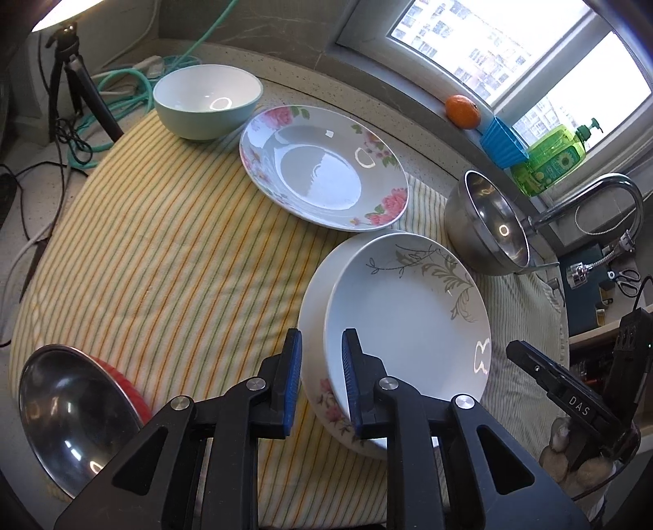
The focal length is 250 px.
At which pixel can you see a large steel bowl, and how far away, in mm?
(485,228), 221 mm

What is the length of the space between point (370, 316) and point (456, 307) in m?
0.101

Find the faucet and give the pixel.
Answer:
(588, 195)

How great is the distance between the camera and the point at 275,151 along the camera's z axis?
23.2 cm

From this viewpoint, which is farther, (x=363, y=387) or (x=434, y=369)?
(x=434, y=369)

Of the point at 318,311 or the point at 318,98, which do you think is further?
the point at 318,98

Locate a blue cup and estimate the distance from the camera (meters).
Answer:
[502,142], 0.342 meters

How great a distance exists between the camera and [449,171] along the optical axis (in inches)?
17.06

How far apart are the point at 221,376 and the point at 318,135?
0.266 m

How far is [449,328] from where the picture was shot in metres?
0.223

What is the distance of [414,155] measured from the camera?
41.0cm

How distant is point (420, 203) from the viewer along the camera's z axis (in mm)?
305

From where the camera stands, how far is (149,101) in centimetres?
21.2

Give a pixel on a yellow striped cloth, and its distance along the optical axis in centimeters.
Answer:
[163,265], 16.6 centimeters

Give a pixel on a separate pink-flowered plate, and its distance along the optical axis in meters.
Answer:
(322, 167), 0.256 meters

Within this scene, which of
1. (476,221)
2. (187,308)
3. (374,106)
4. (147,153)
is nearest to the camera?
(187,308)

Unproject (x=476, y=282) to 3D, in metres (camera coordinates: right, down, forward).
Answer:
(0.207, 0.015, 0.292)

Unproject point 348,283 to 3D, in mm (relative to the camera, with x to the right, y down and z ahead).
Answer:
(20, 10, 189)

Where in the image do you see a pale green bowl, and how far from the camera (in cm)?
[208,102], 20.2 cm

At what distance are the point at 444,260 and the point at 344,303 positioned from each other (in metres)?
0.113

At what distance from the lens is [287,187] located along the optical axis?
22.3 cm

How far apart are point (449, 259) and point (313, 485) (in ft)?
0.774

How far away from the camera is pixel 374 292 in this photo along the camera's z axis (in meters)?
0.208
